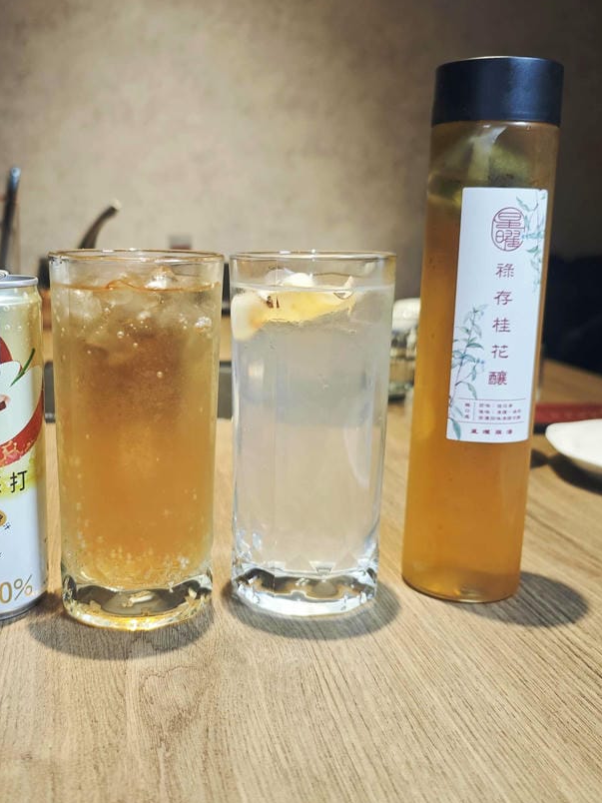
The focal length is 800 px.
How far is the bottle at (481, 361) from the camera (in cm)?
36.8
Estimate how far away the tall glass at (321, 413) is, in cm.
36.7
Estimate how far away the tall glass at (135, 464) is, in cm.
35.1
